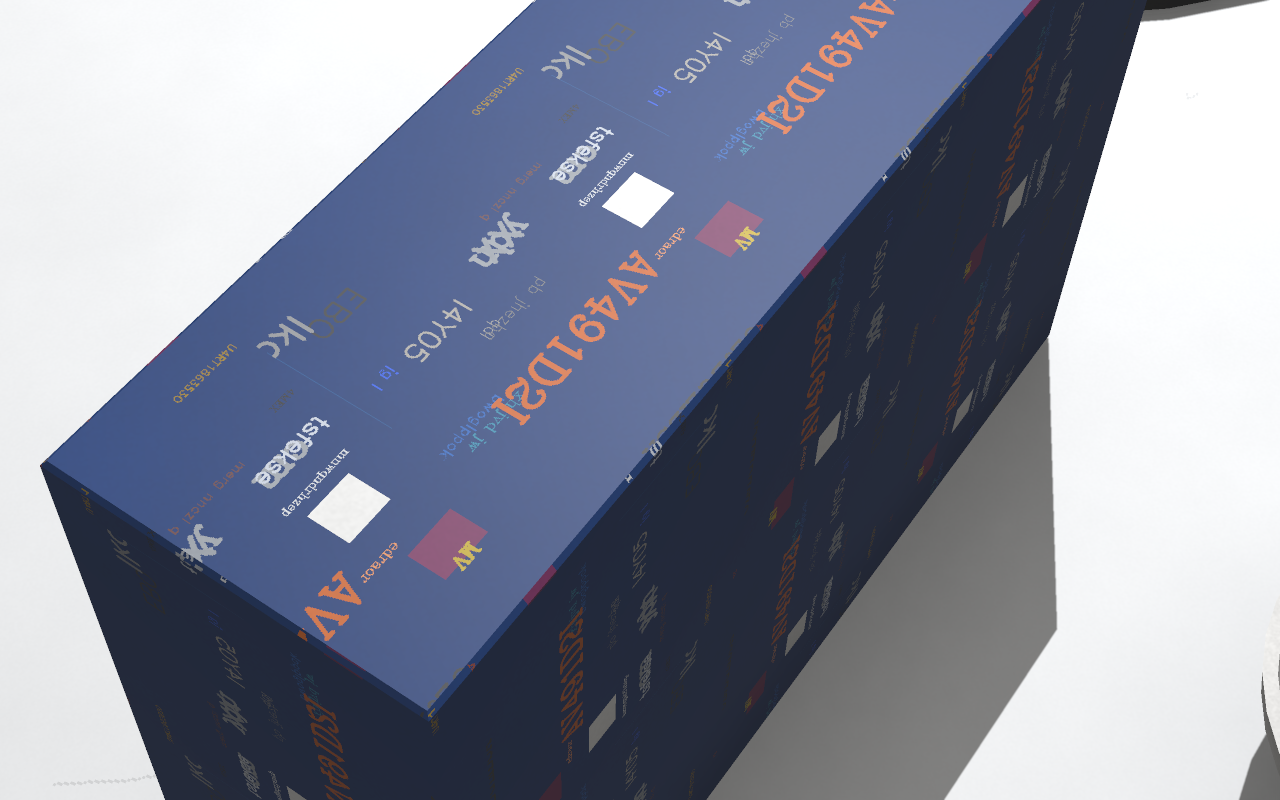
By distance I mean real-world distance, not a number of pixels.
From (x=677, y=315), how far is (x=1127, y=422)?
212mm

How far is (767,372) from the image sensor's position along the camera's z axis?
0.31 m

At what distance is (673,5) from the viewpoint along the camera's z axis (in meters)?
0.34

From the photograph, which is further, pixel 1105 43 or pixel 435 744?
pixel 1105 43

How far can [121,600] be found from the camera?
301mm

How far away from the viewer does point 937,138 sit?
1.077ft

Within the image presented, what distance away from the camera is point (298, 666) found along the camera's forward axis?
27.5cm

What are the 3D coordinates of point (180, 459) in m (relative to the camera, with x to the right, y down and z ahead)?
(-0.062, 0.008, 0.282)

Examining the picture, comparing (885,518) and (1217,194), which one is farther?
(1217,194)

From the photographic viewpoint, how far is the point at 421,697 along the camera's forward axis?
0.857 ft

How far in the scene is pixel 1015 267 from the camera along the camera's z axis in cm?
42.5

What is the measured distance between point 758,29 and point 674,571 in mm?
88

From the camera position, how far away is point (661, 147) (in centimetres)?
31.8

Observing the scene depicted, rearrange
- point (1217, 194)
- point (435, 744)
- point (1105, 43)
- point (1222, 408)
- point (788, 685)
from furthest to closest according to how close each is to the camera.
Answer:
point (1217, 194)
point (1222, 408)
point (788, 685)
point (1105, 43)
point (435, 744)

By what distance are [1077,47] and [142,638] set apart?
0.20 m

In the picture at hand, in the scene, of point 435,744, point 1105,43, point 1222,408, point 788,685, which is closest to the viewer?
point 435,744

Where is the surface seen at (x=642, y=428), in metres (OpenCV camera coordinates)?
(0.000, 0.004, 0.286)

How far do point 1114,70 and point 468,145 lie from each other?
157 mm

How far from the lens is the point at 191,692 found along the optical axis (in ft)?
1.02

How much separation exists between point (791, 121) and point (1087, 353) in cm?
19.2

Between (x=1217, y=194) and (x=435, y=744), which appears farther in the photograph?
(x=1217, y=194)

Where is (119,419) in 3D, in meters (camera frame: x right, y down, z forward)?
(-0.072, 0.003, 0.285)

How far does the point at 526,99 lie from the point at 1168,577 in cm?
20.7
